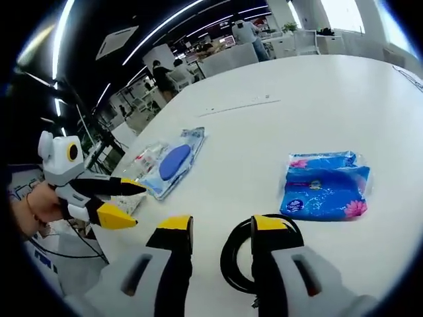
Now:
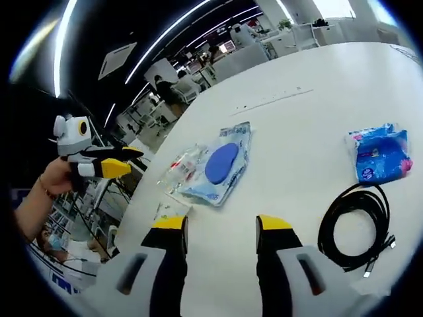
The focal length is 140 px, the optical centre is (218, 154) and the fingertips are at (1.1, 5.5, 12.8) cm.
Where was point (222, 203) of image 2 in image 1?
[163, 197]
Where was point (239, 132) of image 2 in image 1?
[194, 135]
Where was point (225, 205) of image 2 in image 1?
[165, 199]
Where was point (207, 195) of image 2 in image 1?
[154, 189]
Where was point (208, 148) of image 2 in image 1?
[169, 146]
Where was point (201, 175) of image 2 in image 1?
[156, 170]
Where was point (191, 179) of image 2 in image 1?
[149, 172]
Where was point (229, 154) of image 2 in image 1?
[181, 155]
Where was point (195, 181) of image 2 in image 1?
[150, 175]
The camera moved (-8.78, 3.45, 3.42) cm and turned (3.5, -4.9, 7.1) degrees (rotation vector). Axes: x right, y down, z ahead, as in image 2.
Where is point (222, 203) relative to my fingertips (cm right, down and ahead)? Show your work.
In image 1: (163, 197)
Lens distortion: too large to triangulate
Depth ≈ 24.2 cm
Right of the camera ≈ 0.6 cm
Down from the camera ≈ 8.9 cm
From the fingertips = (right, down, depth) - fingertips = (0.6, 8.9, 24.2) - (1.1, 5.5, 12.8) = (-0.5, 3.4, 11.4) cm
Between the fingers? no
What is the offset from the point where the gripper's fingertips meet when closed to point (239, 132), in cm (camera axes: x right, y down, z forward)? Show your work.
In image 1: (194, 135)
Lens distortion: small
Corrected for the turn = (194, 135) rotated by (-3.5, 4.9, -7.1) degrees = (205, 146)
Shift in x = 205 - 239 = -34 px
Pixels from centre = 205 - 218 = -13 px
Depth = (focal length · move right - pixels from centre · move ahead) / shift = (140 · (-8.78) - (-13) · 3.42) / (-34) = (-1229.2 - (-44.46)) / (-34) = -1184.74 / (-34) = 34.8 cm
Right of the camera = (x - centre x) · depth / focal length = (239 - 218) · 34.8 / 140 = 5.2 cm
Down from the camera = (y - centre y) · depth / focal length = (132 - 154) · 34.8 / 140 = -5.5 cm
From the fingertips = (right, down, depth) - fingertips = (5.2, -5.5, 34.8) - (1.1, 5.5, 12.8) = (4.1, -11.0, 22.0) cm
Between the fingers? no
